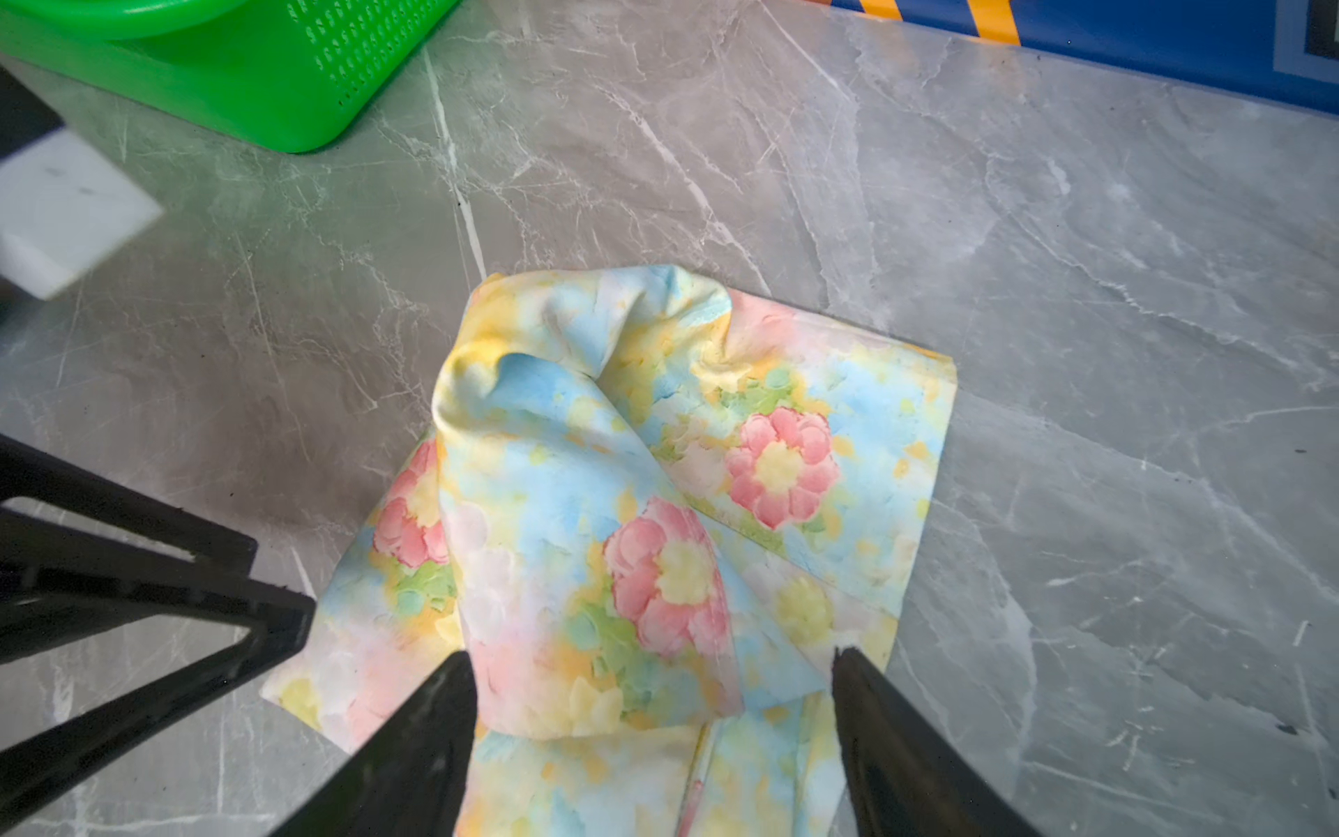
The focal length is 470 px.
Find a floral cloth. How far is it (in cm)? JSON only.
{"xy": [648, 518], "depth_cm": 15.3}
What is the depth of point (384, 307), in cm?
25.0
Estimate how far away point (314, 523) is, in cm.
20.9
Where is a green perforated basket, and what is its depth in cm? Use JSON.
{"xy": [272, 71], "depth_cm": 24.5}
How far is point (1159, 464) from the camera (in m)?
0.205
